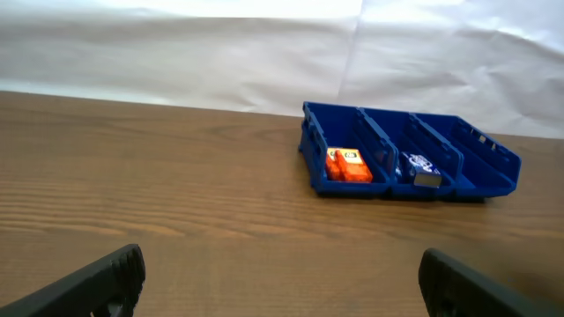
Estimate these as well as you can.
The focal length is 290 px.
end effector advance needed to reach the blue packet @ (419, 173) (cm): 26.9
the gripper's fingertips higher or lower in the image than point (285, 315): higher
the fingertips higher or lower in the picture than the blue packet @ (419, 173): lower
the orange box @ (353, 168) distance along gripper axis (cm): 27.6
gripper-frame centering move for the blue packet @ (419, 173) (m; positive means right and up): 0.173, -0.110
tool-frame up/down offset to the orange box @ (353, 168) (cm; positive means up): -11.0
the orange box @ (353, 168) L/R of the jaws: right
